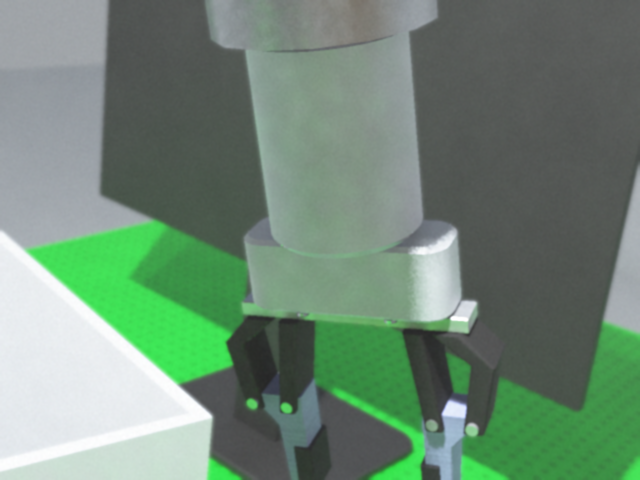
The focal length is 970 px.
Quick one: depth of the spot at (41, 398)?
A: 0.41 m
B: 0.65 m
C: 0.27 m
B
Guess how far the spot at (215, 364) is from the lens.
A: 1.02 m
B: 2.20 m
A
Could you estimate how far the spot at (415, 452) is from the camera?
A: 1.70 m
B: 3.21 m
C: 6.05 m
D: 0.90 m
D
